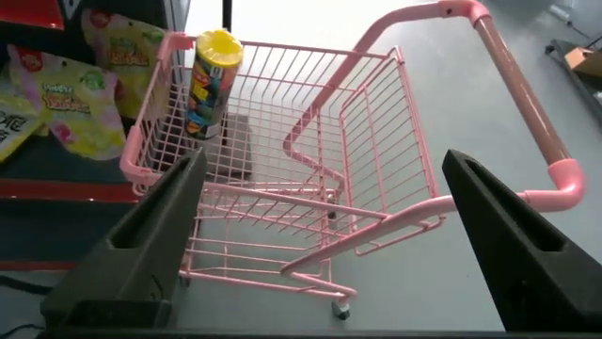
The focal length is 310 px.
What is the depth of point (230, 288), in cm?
102.9
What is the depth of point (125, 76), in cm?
63.1
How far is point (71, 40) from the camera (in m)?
0.66
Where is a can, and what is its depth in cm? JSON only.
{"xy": [218, 56], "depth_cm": 44.3}
